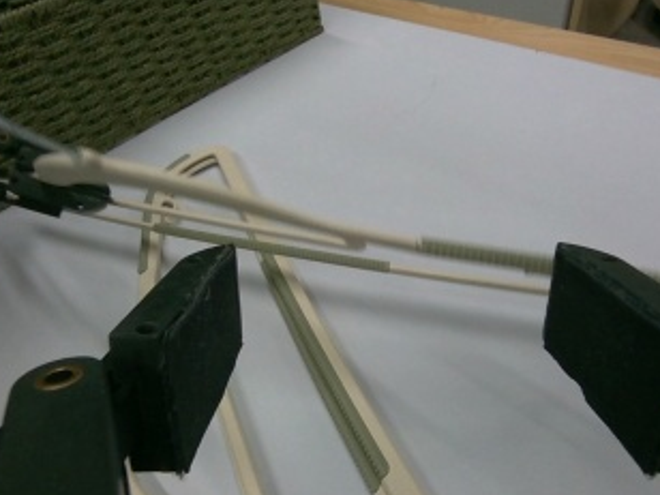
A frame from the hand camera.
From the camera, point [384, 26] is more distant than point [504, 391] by 11 in.
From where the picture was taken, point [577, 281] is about 3 in away.
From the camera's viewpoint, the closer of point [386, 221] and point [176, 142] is point [386, 221].
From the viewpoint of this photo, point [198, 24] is 17 in away.
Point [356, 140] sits 14 in from the camera.
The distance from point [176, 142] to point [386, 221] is 8 in.
